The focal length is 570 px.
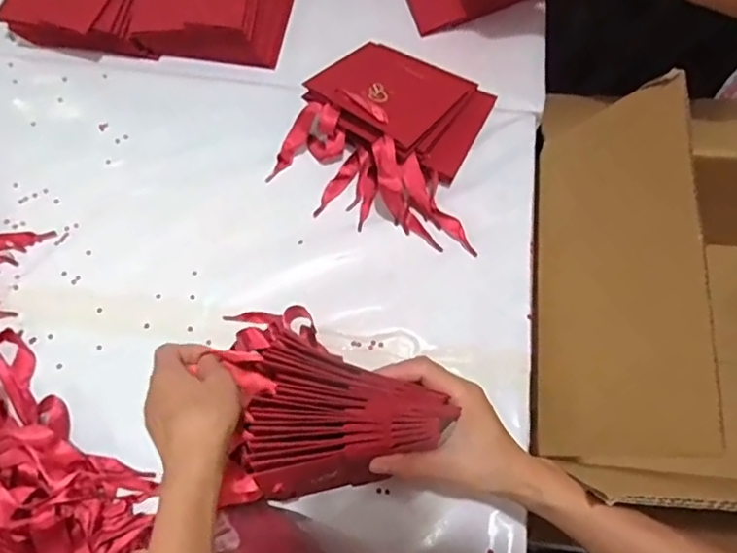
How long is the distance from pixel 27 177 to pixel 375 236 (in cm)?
39.8

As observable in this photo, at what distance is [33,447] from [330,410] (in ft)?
0.890

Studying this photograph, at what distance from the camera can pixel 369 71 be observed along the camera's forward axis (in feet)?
2.155

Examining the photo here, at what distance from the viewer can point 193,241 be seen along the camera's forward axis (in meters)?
0.626

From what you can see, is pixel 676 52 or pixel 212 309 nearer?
pixel 212 309

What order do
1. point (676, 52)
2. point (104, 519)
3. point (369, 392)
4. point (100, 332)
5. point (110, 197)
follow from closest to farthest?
point (369, 392)
point (104, 519)
point (100, 332)
point (110, 197)
point (676, 52)

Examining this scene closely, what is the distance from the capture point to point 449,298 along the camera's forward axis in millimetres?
603

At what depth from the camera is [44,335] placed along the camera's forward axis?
0.579 m

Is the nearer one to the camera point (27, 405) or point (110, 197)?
point (27, 405)

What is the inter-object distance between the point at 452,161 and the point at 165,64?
38.5cm

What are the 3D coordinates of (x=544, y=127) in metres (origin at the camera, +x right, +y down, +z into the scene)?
(0.221, -0.187, 0.718)

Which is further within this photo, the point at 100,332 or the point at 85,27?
the point at 85,27

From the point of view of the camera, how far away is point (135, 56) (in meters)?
0.718

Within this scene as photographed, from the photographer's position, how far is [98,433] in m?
0.546

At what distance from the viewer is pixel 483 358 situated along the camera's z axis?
573mm

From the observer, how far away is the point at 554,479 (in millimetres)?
431

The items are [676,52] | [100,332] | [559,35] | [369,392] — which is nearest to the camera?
[369,392]

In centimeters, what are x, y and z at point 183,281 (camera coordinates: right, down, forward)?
(-19.6, 0.6, 60.6)

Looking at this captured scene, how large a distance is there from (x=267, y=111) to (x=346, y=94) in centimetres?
12.6

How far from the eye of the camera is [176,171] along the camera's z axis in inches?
25.89

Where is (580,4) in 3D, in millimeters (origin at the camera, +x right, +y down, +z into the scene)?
(289, -369, 780)

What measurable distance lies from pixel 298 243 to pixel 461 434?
0.937 feet

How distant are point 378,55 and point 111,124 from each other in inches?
12.84
